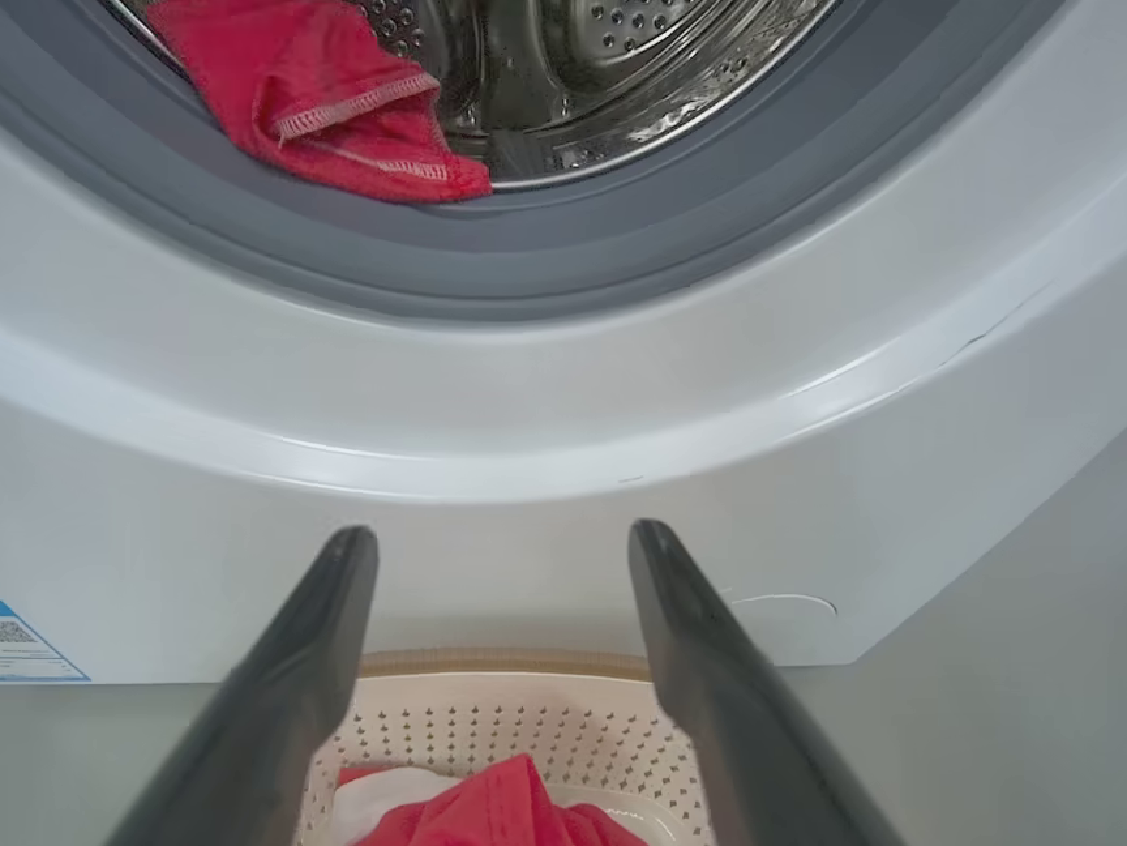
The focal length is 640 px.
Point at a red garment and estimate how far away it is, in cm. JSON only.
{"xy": [322, 106], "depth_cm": 24.5}
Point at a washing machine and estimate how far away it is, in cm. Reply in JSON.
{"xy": [896, 206], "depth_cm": 22.9}
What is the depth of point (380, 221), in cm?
24.1
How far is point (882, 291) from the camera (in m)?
0.246
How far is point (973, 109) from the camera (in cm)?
20.5
